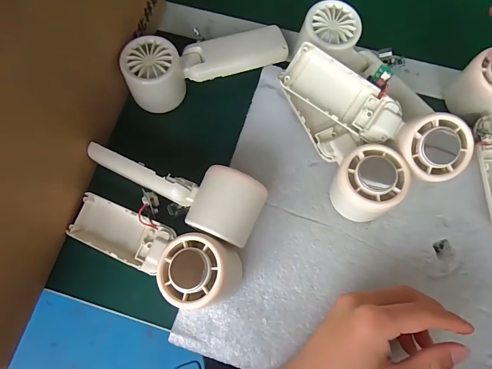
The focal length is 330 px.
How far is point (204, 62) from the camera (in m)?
0.314
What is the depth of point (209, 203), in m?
0.267
